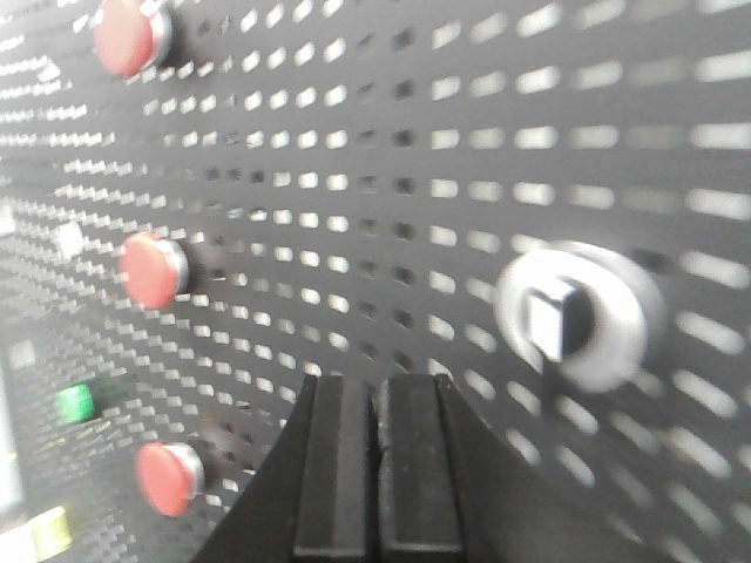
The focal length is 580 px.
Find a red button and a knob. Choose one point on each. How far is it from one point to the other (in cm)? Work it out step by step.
Red button: pixel (134, 29), depth ≈ 25.3 cm
Knob: pixel (170, 474), depth ≈ 29.8 cm
Difference in the image plane ≈ 20.9 cm
Depth difference = 29.8 - 25.3 = 4.5 cm
Straight-line distance = √(difference in the image plane² + depth difference²) = √(20.9² + 4.5²) = 21.4 cm
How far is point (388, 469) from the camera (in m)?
0.08
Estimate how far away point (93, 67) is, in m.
0.32
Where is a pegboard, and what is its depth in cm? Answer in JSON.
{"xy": [350, 161], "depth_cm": 21.1}
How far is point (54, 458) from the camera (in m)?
0.50
